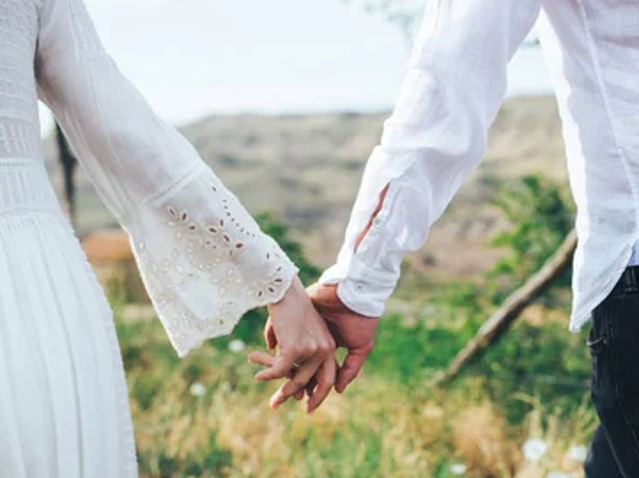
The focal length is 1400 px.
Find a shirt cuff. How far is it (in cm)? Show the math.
Location: (361, 287)
Edges: (328, 269), (386, 300)
Size in pixels = sqrt((386 - 328)**2 + (300 - 269)**2) = 66 px
Real size ~ 9.5 cm
Depth = focal length * real size / size in pixels = 1400 * 9.5 / 66 = 201.5 cm
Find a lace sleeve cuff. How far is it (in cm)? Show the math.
Location: (204, 259)
Edges: (170, 188), (234, 326)
Size in pixels = sqrt((234 - 170)**2 + (326 - 188)**2) = 152 px
Real size ~ 21.7 cm
Depth = focal length * real size / size in pixels = 1400 * 21.7 / 152 = 199.9 cm
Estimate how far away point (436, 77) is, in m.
1.912
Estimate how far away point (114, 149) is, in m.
1.905
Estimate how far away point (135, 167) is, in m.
1.921
